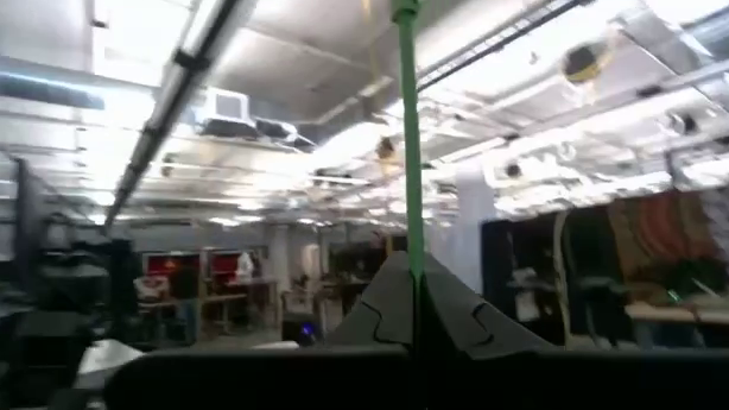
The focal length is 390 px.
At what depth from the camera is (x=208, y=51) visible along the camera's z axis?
2.06 meters

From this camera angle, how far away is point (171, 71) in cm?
220.3

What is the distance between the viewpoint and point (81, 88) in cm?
291.2

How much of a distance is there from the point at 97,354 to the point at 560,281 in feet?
8.96

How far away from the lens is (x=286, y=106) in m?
4.16

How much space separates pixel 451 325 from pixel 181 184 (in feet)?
18.88

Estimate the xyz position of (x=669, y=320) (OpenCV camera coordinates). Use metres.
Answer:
(1.839, 0.696, 2.227)

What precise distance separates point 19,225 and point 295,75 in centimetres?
301.3

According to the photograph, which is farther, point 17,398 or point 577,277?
point 577,277

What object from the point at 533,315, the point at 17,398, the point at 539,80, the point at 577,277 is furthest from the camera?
the point at 539,80

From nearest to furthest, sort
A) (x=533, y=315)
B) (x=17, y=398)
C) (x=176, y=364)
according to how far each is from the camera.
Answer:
1. (x=176, y=364)
2. (x=17, y=398)
3. (x=533, y=315)

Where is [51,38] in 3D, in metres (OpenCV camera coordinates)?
(-2.147, -1.140, 2.668)

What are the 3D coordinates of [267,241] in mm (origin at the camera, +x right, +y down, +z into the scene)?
(-1374, 525, 5485)

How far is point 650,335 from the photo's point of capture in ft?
7.78

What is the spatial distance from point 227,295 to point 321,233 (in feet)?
4.93

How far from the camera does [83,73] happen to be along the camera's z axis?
291.7 cm

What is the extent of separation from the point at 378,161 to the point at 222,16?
365.0 centimetres

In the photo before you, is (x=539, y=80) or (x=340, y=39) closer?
(x=340, y=39)

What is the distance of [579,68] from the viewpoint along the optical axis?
3.49 m

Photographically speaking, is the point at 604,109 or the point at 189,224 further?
the point at 189,224

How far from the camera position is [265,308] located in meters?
5.24

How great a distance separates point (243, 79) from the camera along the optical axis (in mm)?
3598

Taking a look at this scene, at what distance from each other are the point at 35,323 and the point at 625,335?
10.409ft
